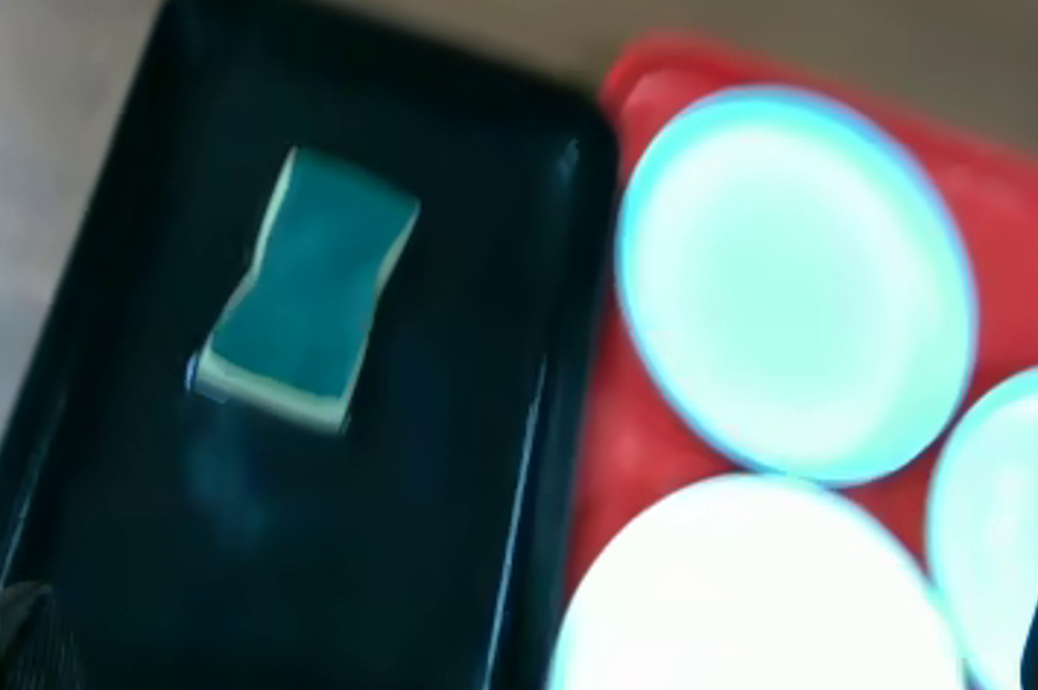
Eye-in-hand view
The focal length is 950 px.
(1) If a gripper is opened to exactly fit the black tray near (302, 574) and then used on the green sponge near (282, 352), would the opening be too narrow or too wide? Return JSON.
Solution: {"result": "too wide"}
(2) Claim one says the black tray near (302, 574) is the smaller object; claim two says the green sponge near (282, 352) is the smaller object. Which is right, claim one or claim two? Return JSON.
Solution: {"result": "claim two"}
